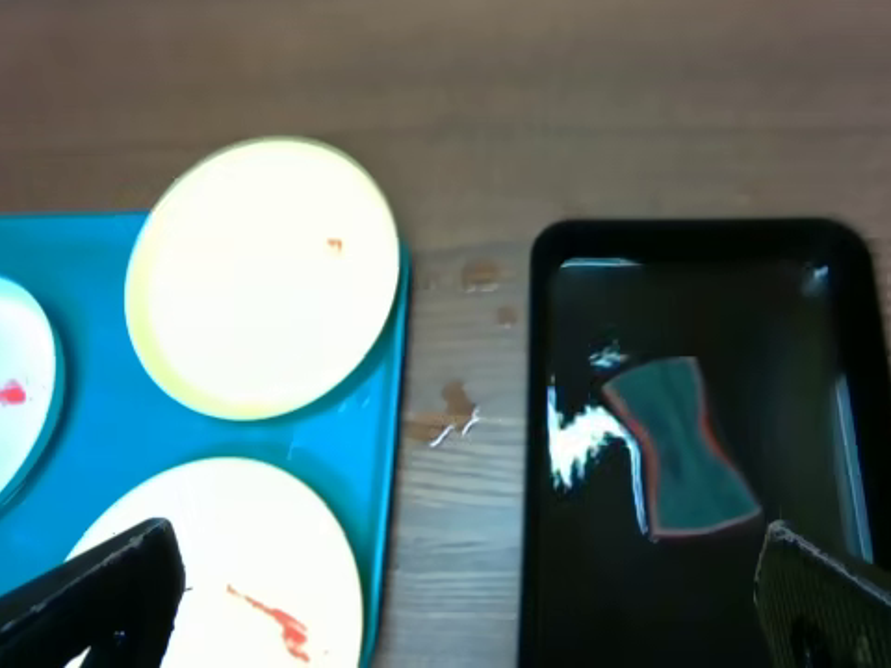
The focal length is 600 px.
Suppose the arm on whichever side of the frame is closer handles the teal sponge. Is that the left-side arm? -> No.
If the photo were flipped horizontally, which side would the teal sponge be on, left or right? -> Left.
